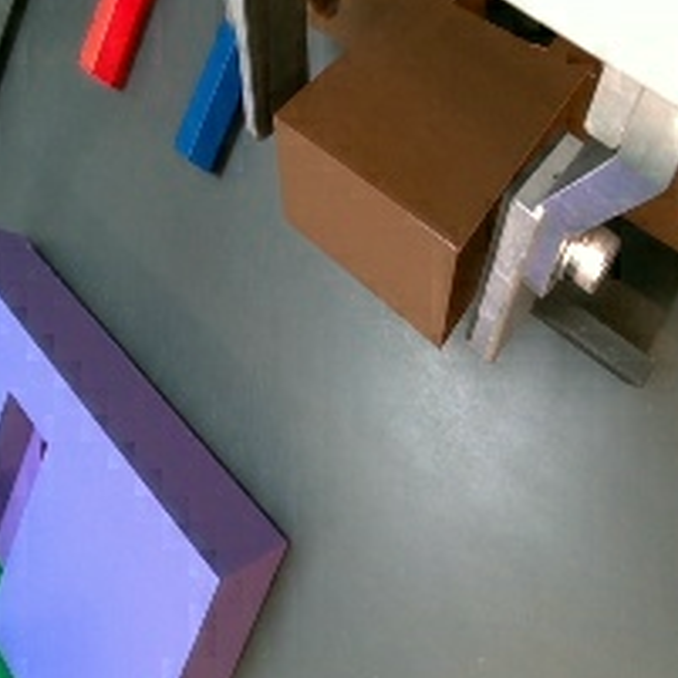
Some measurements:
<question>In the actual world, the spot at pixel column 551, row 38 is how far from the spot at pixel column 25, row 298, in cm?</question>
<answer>Roughly 25.8 cm.</answer>
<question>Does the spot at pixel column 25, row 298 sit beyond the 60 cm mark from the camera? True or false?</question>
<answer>False.</answer>
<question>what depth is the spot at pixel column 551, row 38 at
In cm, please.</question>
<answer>Roughly 18.7 cm.</answer>
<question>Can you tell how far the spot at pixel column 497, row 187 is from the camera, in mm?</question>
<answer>Roughly 130 mm.</answer>
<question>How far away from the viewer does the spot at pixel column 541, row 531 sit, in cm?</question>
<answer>Roughly 19.9 cm.</answer>
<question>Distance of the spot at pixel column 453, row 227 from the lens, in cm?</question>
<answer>Roughly 12.4 cm.</answer>
